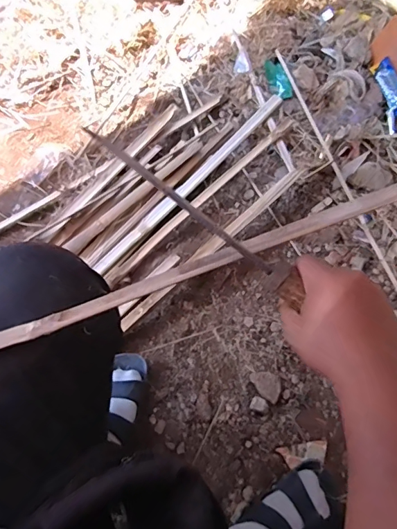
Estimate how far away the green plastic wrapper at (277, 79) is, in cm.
107.4
